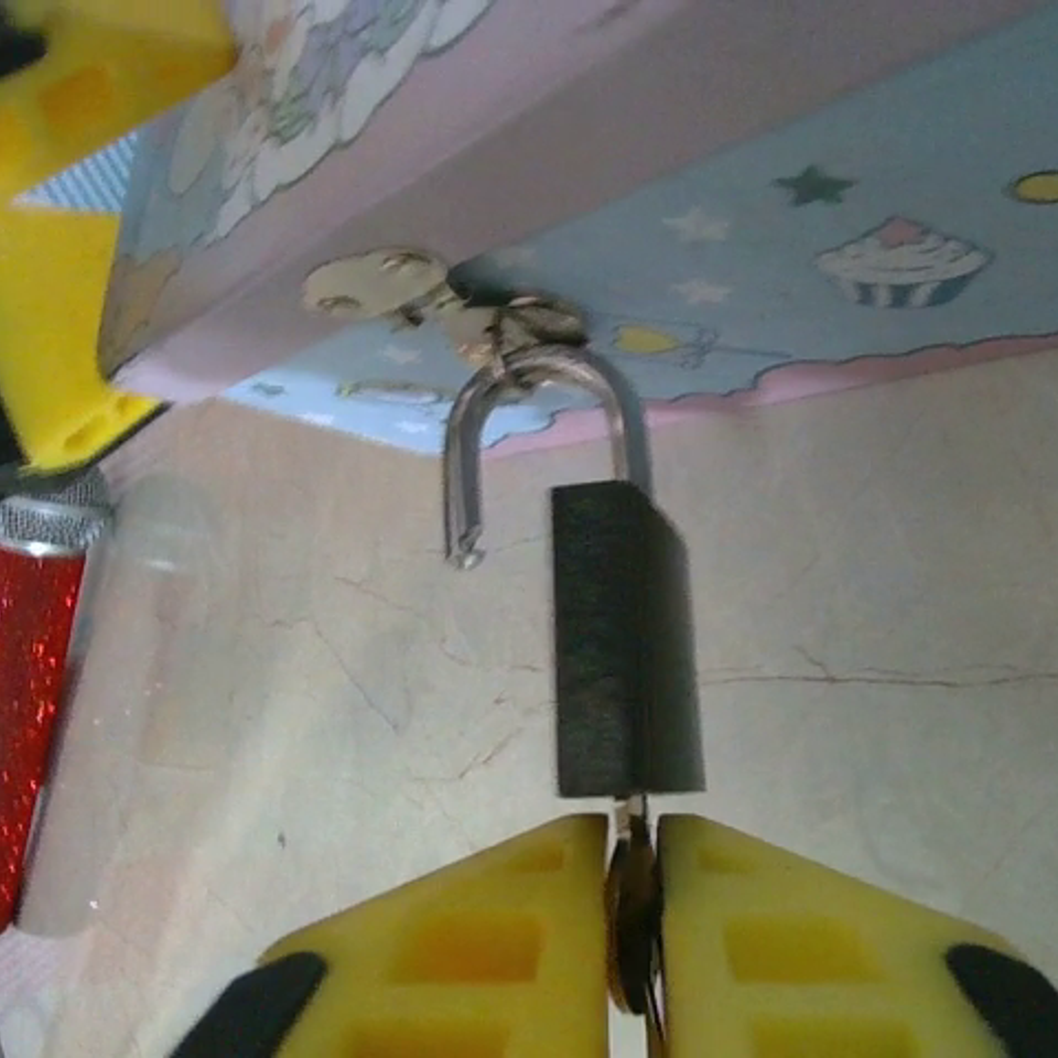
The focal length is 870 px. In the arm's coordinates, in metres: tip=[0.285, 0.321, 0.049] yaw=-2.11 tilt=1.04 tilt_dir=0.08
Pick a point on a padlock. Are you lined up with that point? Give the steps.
Padlock: at (622, 629)
Going straight down, the gripper lands at: (822, 848)
Offset right in the picture ≈ 0.013 m (measured in the arm's xy plane; from this camera angle, the point appears left of the landing spot)
Offset up in the picture ≈ 0.022 m
Picture right, in the arm's axes = (cos(yaw), sin(yaw)) = (cos(-2.11), sin(-2.11)) = (-0.513, -0.858)
Picture up, in the arm's axes = (-sin(yaw), cos(yaw)) = (0.858, -0.513)
Move = offset right * picture right + offset up * picture up = 0.013 * (-0.513, -0.858) + 0.022 * (0.858, -0.513) = (0.012, -0.022) m
New position = tip + move = (0.285, 0.321) + (0.012, -0.022) = (0.297, 0.299) m
Length of the move = sqrt(0.012^2 + (-0.022)^2) = 0.025 m
Lined up (within 0.02 m)? 0.025 >= 0.02, so no
